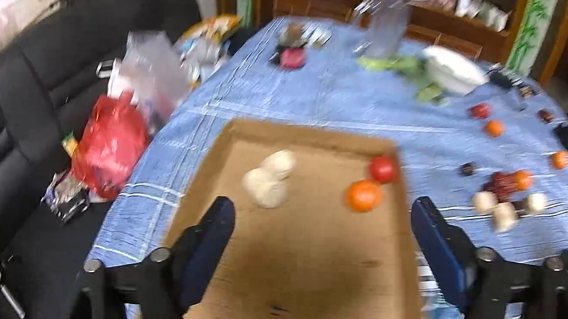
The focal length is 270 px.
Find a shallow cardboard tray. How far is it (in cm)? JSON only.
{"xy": [303, 268], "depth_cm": 20.7}
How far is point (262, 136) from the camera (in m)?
0.321
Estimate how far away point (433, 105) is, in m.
0.441
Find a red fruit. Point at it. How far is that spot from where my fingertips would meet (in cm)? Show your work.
Where the fingertips would meet: pixel (322, 196), depth ≈ 13.1 cm
Red fruit: pixel (383, 168), depth ≈ 28.7 cm
Forward = object depth - fingertip depth = 28.7 - 13.1 = 15.6 cm
Right of the fingertips ≈ 6.7 cm
Down from the fingertips ≈ 1.1 cm
Total distance = sqrt(forward^2 + right^2 + down^2) = sqrt(15.6^2 + 6.7^2 + 1.1^2) = 17.0 cm
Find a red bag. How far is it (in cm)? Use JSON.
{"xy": [109, 147], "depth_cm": 46.9}
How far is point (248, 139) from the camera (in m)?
0.322
